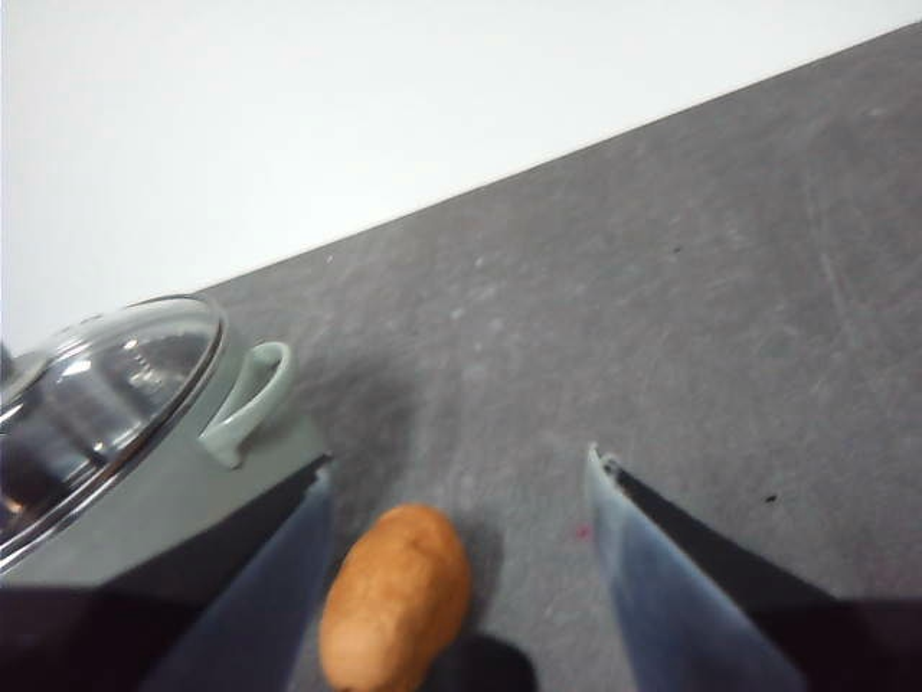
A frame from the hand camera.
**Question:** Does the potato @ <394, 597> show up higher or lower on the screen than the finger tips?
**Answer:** In the photo, the potato @ <394, 597> appears lower than the finger tips.

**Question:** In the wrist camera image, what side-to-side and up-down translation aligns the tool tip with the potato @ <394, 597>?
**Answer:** Shift it 3.3cm left and 13.1cm down.

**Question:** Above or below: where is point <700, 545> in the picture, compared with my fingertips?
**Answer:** Point <700, 545> appears below the fingertips in the picture.

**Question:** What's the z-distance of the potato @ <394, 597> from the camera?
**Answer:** 28.1cm, roughly.

